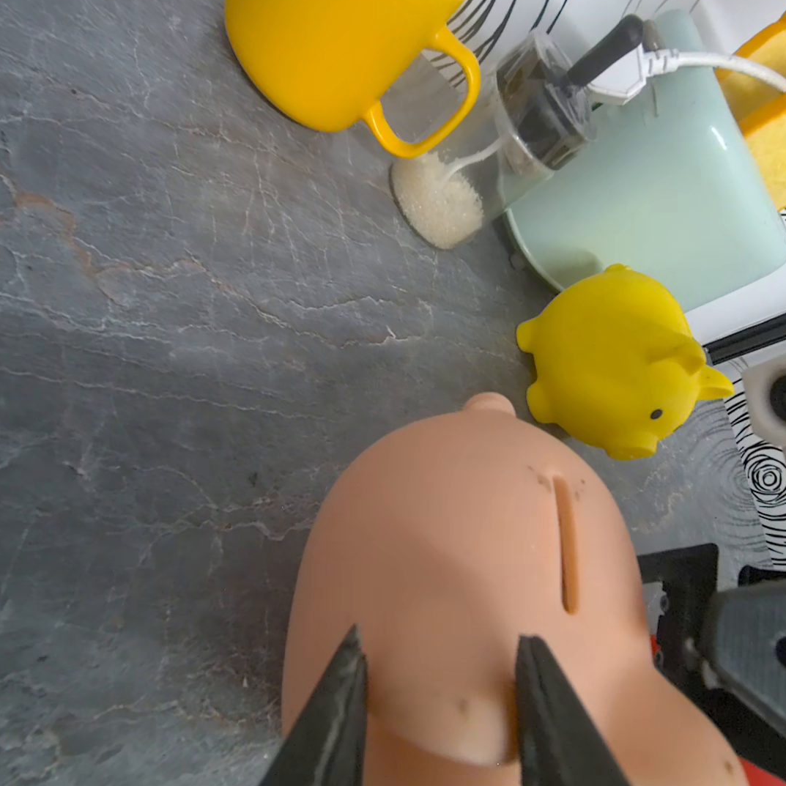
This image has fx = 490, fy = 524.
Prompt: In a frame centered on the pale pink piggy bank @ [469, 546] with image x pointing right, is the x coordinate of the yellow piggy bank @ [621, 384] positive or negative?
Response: positive

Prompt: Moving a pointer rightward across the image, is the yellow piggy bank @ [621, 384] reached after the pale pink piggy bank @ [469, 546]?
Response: yes

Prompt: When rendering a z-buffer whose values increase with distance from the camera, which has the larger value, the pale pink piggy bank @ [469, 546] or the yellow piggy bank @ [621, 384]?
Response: the yellow piggy bank

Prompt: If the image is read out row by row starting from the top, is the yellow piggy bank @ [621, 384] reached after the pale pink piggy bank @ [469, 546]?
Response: no

